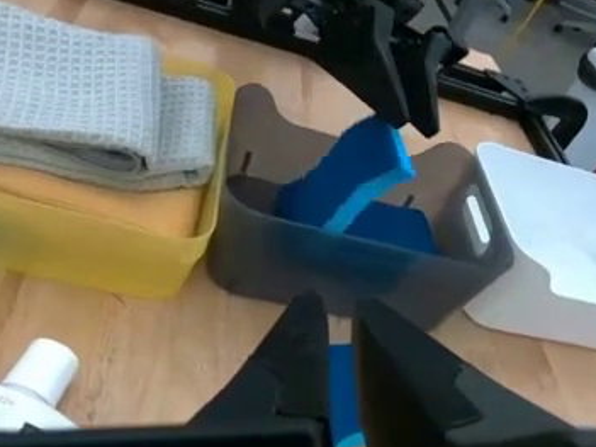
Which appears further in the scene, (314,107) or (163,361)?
(314,107)

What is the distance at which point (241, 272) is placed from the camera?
1.137ft

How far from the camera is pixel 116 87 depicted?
1.117ft

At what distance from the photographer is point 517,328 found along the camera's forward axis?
1.367 feet

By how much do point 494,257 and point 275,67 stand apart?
338 mm

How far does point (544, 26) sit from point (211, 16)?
12.810ft

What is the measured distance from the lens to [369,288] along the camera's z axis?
356 mm

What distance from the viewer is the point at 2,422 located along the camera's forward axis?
0.760 feet

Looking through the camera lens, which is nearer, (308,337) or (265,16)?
(308,337)

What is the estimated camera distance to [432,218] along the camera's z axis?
18.46 inches

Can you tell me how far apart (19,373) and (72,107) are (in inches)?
6.09

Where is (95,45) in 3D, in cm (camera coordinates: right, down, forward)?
(-13.3, -11.7, 35.6)

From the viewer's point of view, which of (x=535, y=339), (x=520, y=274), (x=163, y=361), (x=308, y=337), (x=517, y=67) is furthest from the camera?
(x=517, y=67)

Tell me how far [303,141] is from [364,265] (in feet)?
0.452

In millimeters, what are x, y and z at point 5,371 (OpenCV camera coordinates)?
(-150, 76, 278)

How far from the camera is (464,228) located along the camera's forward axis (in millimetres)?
417

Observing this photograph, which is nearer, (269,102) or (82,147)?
(82,147)

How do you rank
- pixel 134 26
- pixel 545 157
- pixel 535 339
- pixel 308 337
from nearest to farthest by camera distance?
pixel 308 337 < pixel 535 339 < pixel 134 26 < pixel 545 157

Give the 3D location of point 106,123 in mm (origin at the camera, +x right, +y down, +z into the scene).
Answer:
(-112, -59, 318)

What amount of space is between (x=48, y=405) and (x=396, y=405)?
0.227 meters

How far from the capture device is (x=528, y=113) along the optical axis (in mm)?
693

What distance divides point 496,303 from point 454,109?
0.338 metres

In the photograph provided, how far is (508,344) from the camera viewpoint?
0.415m
